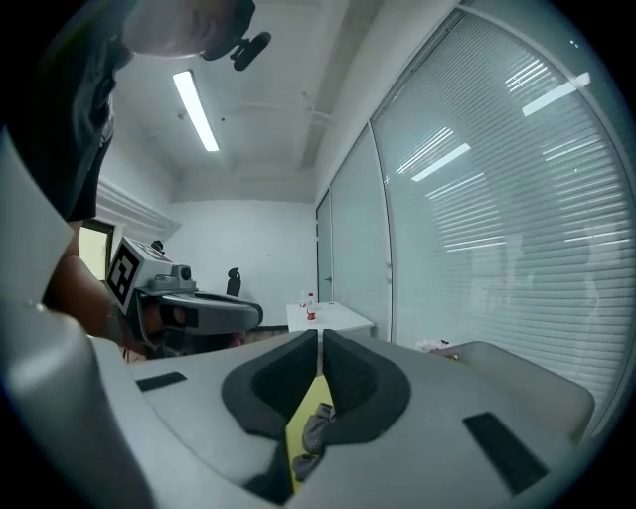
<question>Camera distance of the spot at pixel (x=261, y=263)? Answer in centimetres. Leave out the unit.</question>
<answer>274.9</answer>
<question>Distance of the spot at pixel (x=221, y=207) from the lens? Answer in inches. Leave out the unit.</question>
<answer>104.9</answer>
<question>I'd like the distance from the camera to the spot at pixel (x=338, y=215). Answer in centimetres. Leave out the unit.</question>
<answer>178.1</answer>
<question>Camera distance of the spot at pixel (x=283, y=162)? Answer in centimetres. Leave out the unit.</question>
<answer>295.5</answer>
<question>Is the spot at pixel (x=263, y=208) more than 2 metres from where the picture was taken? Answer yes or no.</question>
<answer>Yes.</answer>
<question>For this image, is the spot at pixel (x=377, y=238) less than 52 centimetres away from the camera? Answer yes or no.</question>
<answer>No.</answer>
